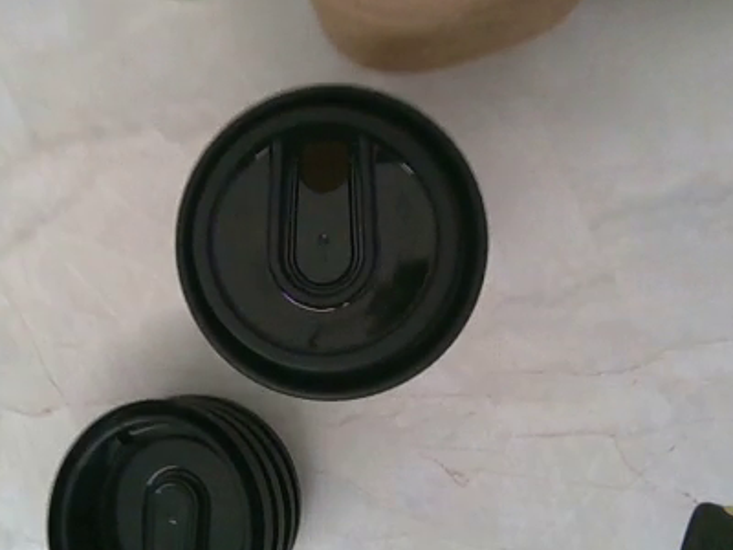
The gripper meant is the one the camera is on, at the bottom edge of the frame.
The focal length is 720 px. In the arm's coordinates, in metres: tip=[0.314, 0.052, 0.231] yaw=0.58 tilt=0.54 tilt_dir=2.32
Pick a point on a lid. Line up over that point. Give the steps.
Lid: at (332, 242)
Spot straight below the gripper: (374, 393)
Offset right in the picture ~ -0.006 m
Offset up in the picture ~ 0.051 m
Picture right, in the arm's axes = (cos(yaw), sin(yaw)) = (cos(0.58), sin(0.58)) = (0.836, 0.548)
Picture up, in the arm's axes = (-sin(yaw), cos(yaw)) = (-0.548, 0.836)
Move = offset right * picture right + offset up * picture up = -0.006 * (0.836, 0.548) + 0.051 * (-0.548, 0.836) = (-0.033, 0.039) m
Goal = tip + move = (0.314, 0.052) + (-0.033, 0.039) = (0.281, 0.091) m
Length of the move = sqrt((-0.033)**2 + 0.039**2) = 0.051 m
Already lined up (within 0.02 m)? 0.051 >= 0.02, so no
